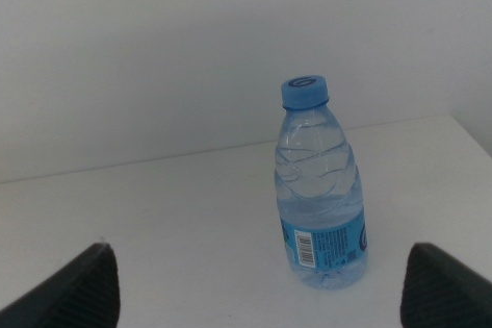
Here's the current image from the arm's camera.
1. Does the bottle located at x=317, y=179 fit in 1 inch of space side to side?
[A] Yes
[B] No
[B]
